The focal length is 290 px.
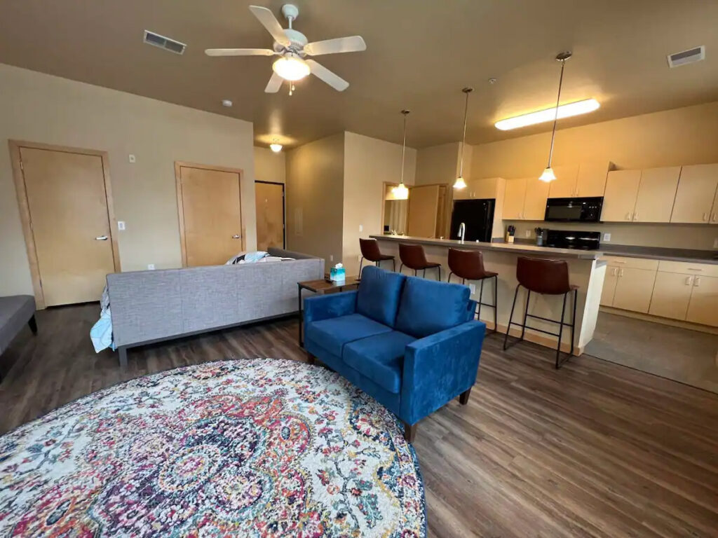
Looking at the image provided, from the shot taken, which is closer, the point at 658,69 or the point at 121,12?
the point at 121,12

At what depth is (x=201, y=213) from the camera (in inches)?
187

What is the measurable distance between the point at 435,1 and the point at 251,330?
11.4ft

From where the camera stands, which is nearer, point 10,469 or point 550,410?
point 10,469

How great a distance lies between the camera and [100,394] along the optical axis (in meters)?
2.08

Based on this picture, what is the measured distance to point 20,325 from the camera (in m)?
2.53

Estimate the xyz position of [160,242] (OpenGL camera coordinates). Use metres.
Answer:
(-3.07, 0.41, -4.47)

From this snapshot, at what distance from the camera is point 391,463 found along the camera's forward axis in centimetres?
156

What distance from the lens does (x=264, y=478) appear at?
1.45 metres

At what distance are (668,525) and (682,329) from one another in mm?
3714

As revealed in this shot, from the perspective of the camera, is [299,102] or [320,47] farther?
[299,102]

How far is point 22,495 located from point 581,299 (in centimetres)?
408

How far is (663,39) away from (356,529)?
4181mm

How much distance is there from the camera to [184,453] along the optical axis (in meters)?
1.58

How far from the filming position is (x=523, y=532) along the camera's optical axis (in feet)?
4.10

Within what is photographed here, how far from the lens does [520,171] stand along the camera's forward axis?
17.7ft

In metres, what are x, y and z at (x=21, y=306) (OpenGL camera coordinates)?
(-3.06, -0.34, -2.61)

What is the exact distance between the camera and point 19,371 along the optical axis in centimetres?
235

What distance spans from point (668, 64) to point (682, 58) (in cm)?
12

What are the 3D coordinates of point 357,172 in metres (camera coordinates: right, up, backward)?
(-0.02, 1.90, -5.70)

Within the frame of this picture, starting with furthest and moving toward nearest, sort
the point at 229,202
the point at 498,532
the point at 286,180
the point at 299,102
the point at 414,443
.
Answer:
the point at 286,180
the point at 229,202
the point at 299,102
the point at 414,443
the point at 498,532

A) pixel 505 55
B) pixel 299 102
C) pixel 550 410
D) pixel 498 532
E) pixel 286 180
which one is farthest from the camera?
pixel 286 180

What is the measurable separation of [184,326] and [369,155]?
4614 mm
